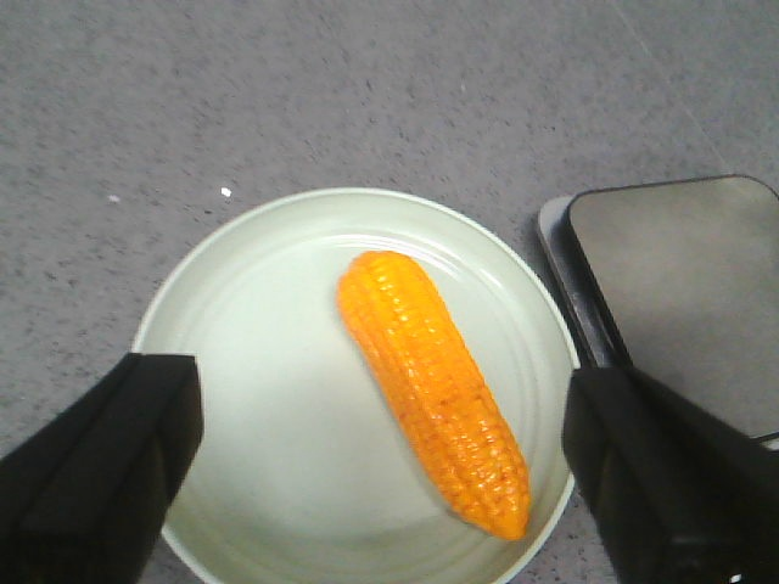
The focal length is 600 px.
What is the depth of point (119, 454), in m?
0.079
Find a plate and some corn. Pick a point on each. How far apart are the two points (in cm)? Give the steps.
Plate: pixel (256, 414), depth ~ 26.6 cm
Corn: pixel (432, 388), depth ~ 24.8 cm
Offset across the image ~ 7.9 cm
Depth offset = 26.6 - 24.8 = 1.8 cm
Total distance = sqrt(offset across the image**2 + depth offset**2) = sqrt(7.9**2 + 1.8**2) = 8.1 cm
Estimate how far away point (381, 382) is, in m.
0.260
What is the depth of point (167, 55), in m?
0.373
